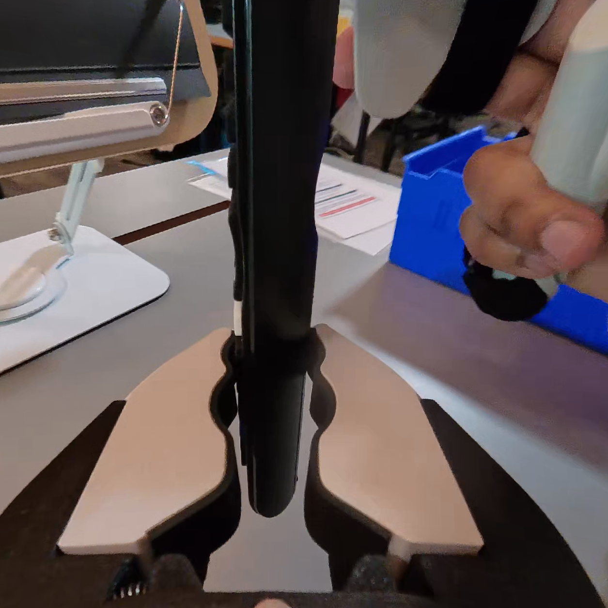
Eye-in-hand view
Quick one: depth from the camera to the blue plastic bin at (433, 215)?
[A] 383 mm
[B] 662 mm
[A] 383 mm
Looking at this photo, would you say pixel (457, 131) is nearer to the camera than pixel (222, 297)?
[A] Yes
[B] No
[B] No
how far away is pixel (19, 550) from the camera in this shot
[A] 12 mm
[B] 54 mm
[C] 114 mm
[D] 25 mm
[B] 54 mm
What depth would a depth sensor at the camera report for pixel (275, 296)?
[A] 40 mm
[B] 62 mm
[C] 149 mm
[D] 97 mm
[D] 97 mm
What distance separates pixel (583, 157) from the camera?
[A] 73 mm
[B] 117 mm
[B] 117 mm
